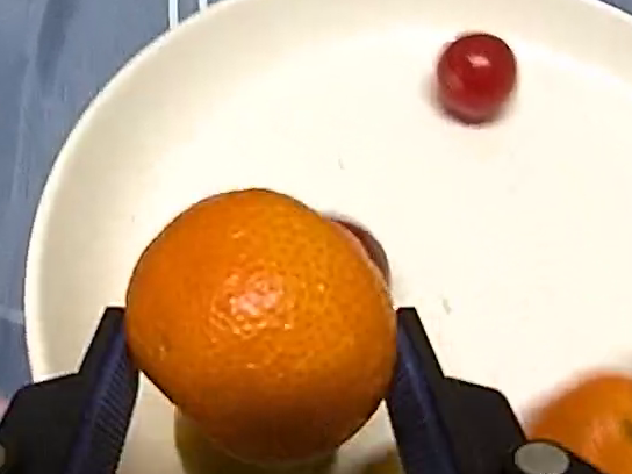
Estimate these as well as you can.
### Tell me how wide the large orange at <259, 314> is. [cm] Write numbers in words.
four centimetres

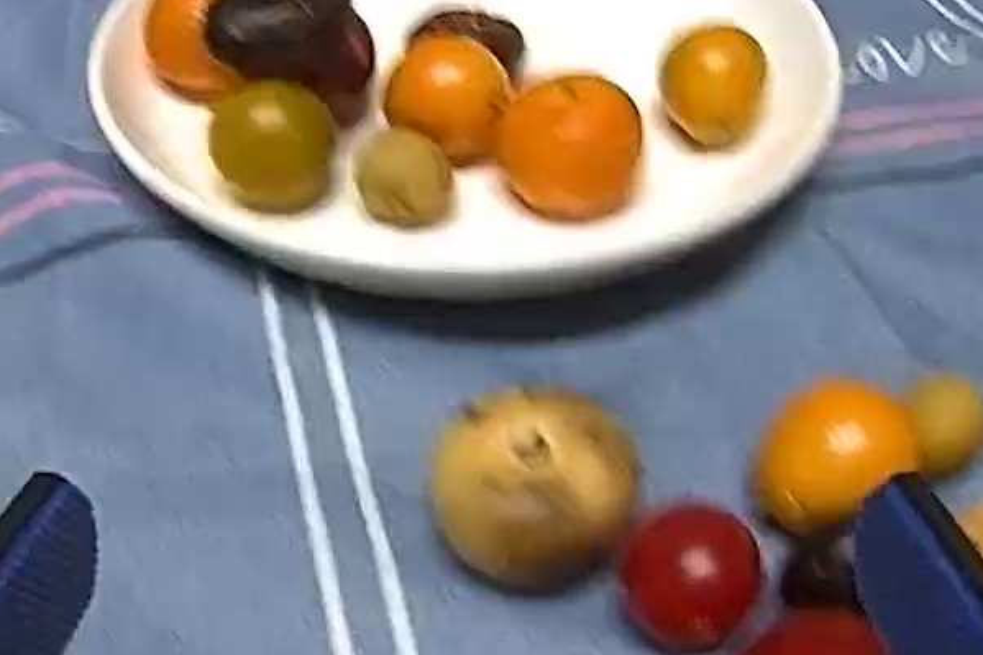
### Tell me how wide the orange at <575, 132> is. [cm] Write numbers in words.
four centimetres

